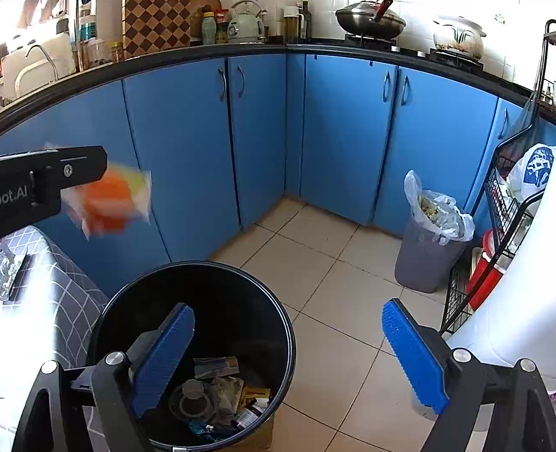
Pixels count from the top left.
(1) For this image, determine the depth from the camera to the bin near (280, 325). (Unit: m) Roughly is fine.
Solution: It's about 0.26 m away.
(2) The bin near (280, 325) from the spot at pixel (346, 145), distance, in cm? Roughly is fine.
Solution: Roughly 90 cm.
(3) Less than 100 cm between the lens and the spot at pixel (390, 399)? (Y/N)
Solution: Y
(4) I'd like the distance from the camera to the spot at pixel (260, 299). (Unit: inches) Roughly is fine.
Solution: 11 in or so.
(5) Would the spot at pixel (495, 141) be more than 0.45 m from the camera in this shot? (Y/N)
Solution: Y
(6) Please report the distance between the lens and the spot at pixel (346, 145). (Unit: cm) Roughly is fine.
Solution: Approximately 100 cm.
